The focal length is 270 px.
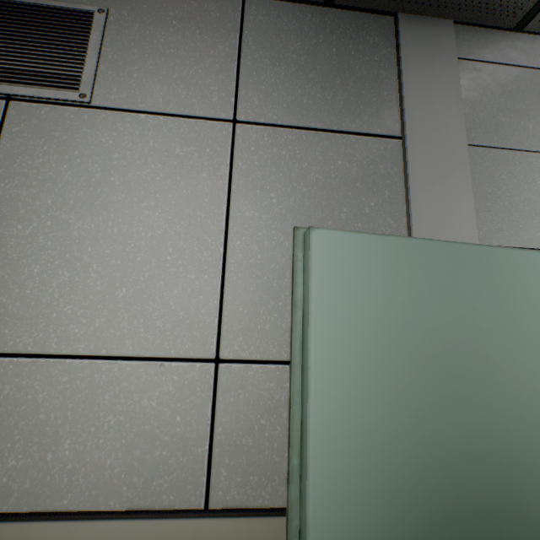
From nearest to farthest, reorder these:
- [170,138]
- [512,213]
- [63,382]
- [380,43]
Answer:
[63,382], [170,138], [512,213], [380,43]

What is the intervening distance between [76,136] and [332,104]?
3.64 feet

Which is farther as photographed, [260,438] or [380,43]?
[380,43]

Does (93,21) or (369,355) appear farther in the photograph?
(93,21)

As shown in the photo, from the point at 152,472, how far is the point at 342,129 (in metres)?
1.53

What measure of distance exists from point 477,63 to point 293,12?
964mm

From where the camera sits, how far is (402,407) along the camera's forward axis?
0.81 meters

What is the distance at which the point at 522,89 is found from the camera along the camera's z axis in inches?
53.6

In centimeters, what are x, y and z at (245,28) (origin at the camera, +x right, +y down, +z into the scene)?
(-12, -115, 128)

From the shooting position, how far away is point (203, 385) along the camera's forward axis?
0.97 meters

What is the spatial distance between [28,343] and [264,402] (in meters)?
0.85

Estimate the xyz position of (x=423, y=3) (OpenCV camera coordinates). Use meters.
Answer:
(0.75, -1.29, 1.31)

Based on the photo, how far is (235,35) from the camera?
1268 mm

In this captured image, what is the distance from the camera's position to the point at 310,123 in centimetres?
122

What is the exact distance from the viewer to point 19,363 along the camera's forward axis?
930 mm

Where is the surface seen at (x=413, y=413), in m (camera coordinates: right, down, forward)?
(0.43, 0.43, 0.81)

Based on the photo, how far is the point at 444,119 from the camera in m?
1.25

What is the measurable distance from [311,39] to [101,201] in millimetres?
1232

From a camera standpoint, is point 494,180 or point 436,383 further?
point 494,180

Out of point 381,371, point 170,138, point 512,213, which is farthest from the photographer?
point 512,213

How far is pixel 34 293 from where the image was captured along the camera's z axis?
0.98 m

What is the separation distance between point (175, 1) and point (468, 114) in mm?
1497

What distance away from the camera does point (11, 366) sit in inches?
36.4
